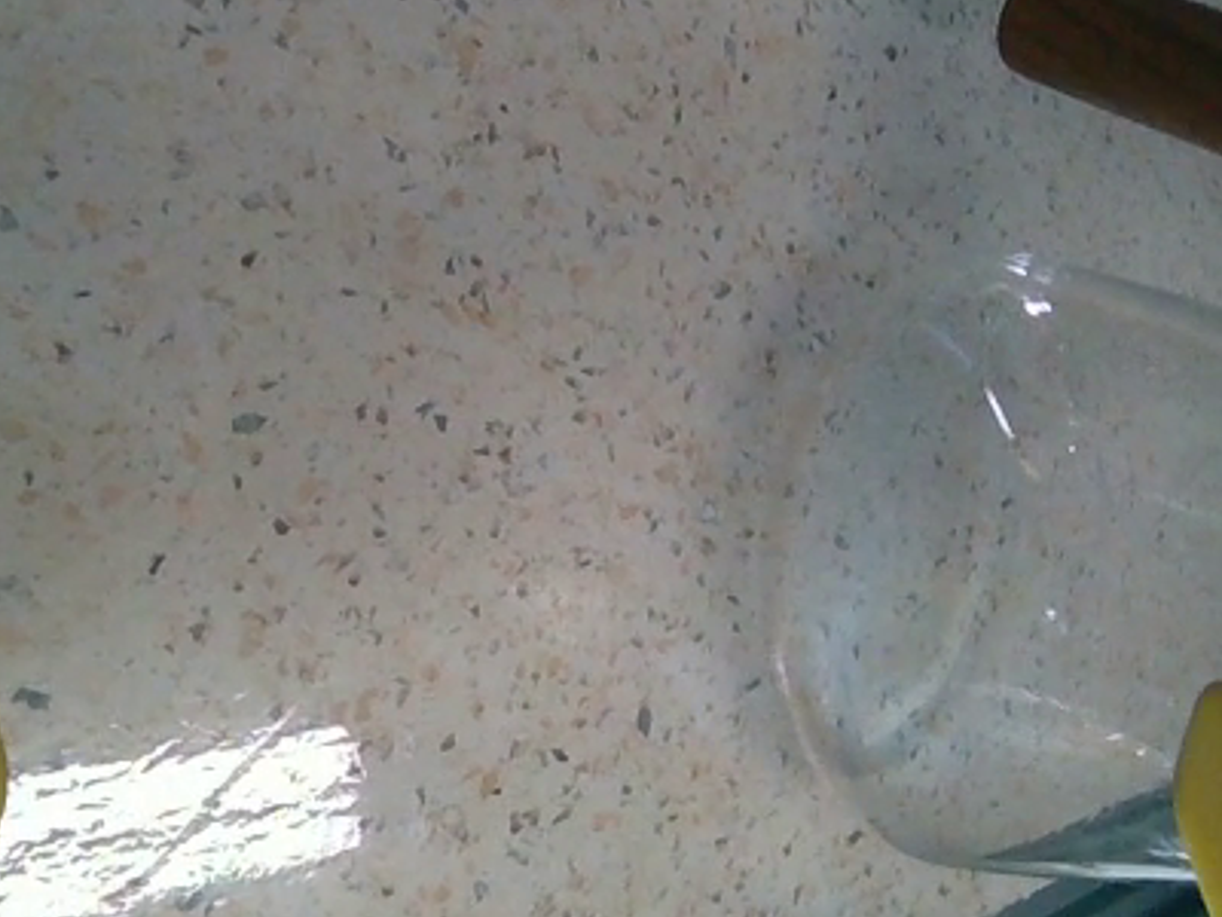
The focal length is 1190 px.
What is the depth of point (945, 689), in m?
0.261
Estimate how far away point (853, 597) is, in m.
0.236
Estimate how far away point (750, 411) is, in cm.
21.2
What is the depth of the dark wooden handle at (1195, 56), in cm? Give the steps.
Actual size ≈ 2.0 cm
Opposite edges: (1169, 133), (1211, 11)
Size in the image = √((1211 - 1169)² + (133 - 11)²) = 129 px
Distance = focal length · actual size / size in the image = 1190 · 2.0 / 129 = 18.4 cm
